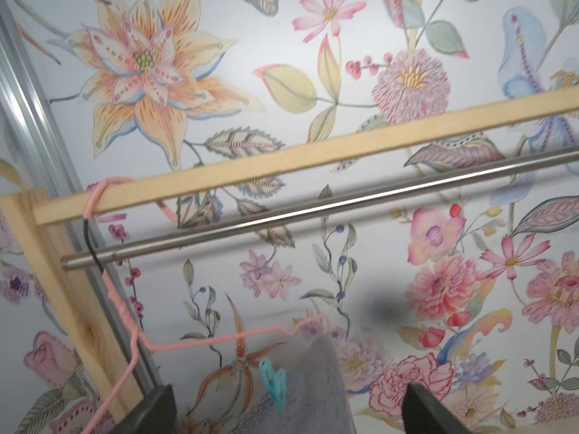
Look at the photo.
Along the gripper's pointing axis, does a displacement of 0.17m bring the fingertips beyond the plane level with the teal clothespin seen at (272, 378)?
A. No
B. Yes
B
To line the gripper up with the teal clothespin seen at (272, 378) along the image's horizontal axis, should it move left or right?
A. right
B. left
B
